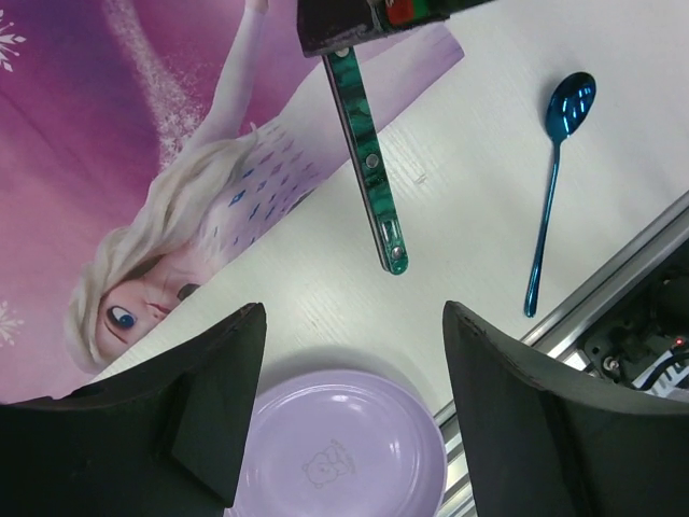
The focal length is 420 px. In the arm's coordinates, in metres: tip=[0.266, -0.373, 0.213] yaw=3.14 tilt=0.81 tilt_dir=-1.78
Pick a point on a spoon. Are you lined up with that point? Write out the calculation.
Spoon: pixel (573, 97)
Where the gripper would land if it went straight down: (305, 264)
Offset right in the image ≈ 0.216 m
Offset up in the image ≈ 0.133 m
Image right, in the arm's axes = (cos(yaw), sin(yaw)) = (cos(3.14), sin(3.14)) = (-1.000, 0.002)
Image up, in the arm's axes = (-sin(yaw), cos(yaw)) = (-0.002, -1.000)
Move = offset right × image right + offset up × image up = 0.216 × (-1.000, 0.002) + 0.133 × (-0.002, -1.000) = (-0.216, -0.133) m
Goal = tip + move = (0.266, -0.373) + (-0.216, -0.133) = (0.050, -0.506) m
Distance to move = √((-0.216)² + (-0.133)²) = 0.254 m
Lined up (within 0.02 m)? 0.254 ≥ 0.02, so no
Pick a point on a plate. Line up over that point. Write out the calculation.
Plate: pixel (342, 444)
Where the gripper would land if it went straight down: (305, 264)
Offset right in the image ≈ 0.029 m
Offset up in the image ≈ -0.157 m
Image right, in the arm's axes = (cos(yaw), sin(yaw)) = (cos(3.14), sin(3.14)) = (-1.000, 0.002)
Image up, in the arm's axes = (-sin(yaw), cos(yaw)) = (-0.002, -1.000)
Move = offset right × image right + offset up × image up = 0.029 × (-1.000, 0.002) + (-0.157) × (-0.002, -1.000) = (-0.029, 0.157) m
Goal = tip + move = (0.266, -0.373) + (-0.029, 0.157) = (0.237, -0.216) m
Distance to move = √((-0.029)² + 0.157²) = 0.160 m
Lined up to begin with (within 0.02 m)? 0.160 ≥ 0.02, so no
